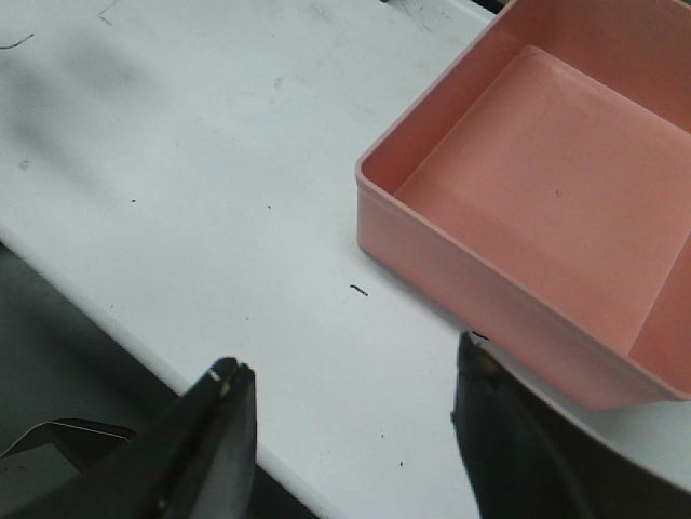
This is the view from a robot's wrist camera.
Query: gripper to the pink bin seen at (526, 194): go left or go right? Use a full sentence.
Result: The side of the gripper that the pink bin is on is the right.
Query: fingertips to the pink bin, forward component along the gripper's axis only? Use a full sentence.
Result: To be level with the pink bin, the gripper must still advance 14 in.
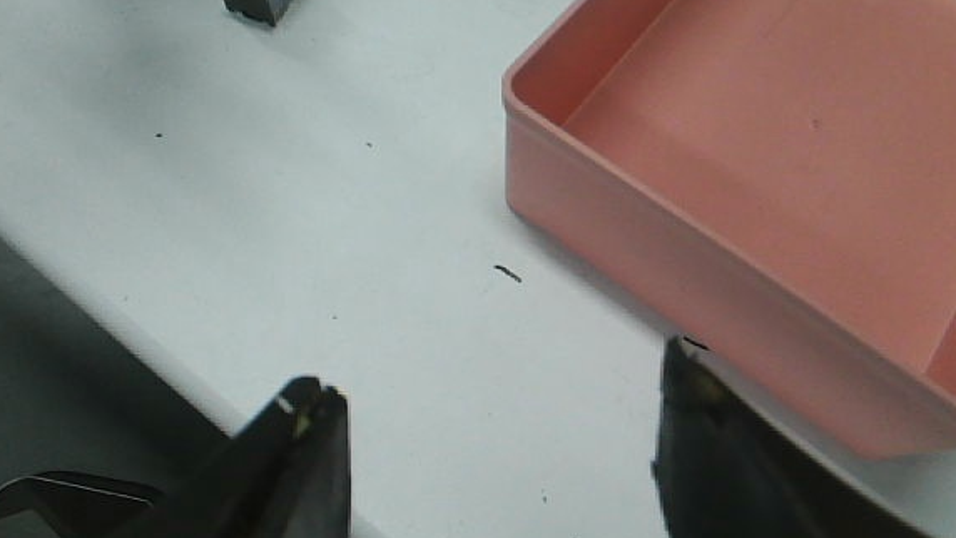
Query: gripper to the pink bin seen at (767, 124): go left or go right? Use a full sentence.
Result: The side of the gripper that the pink bin is on is the right.
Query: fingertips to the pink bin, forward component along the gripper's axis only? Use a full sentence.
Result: To be level with the pink bin, the gripper must still advance 14 in.
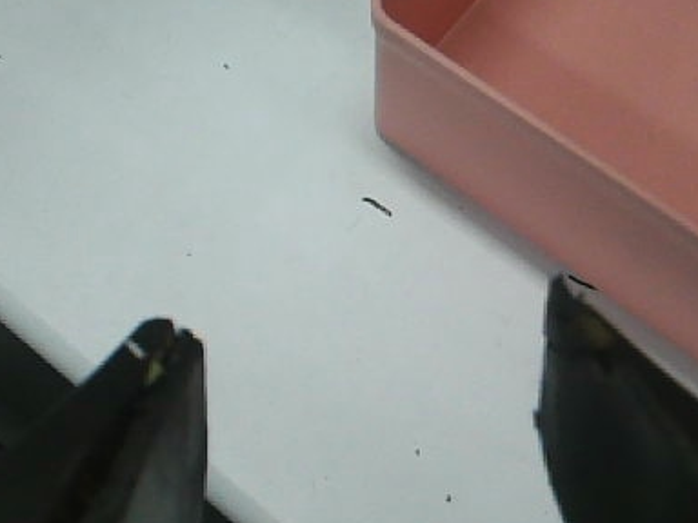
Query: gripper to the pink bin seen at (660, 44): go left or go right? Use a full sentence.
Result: The side of the gripper that the pink bin is on is the right.
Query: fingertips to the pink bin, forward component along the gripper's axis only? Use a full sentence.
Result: To be level with the pink bin, the gripper must still advance 14 in.
